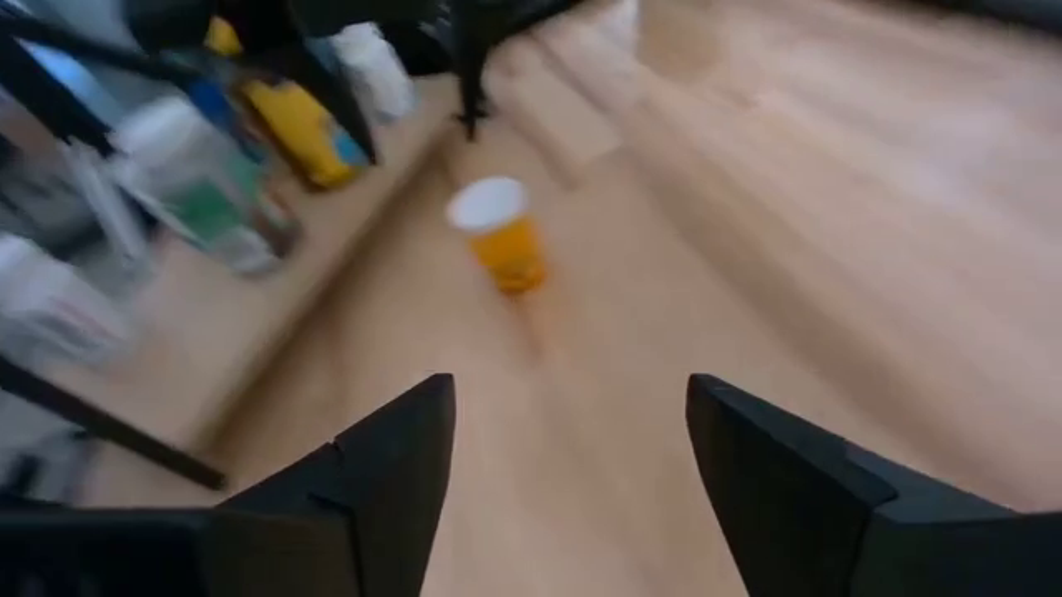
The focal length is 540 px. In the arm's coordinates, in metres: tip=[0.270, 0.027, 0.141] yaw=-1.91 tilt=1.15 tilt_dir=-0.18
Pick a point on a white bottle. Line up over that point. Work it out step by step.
White bottle: pixel (370, 60)
Spot straight below the gripper: below the image
Gap right in the image ≈ -0.169 m
Gap up in the image ≈ 0.405 m
Image right, in the arm's axes = (cos(yaw), sin(yaw)) = (cos(-1.91), sin(-1.91)) = (-0.333, -0.943)
Image up, in the arm's axes = (-sin(yaw), cos(yaw)) = (0.943, -0.333)
Move = gap right * image right + gap up * image up = -0.169 * (-0.333, -0.943) + 0.405 * (0.943, -0.333) = (0.438, 0.025) m
Goal = tip + move = (0.270, 0.027) + (0.438, 0.025) = (0.708, 0.052) m
Length of the move = sqrt(0.438^2 + 0.025^2) = 0.439 m
Already lined up (within 0.02 m)? 0.439 >= 0.02, so no
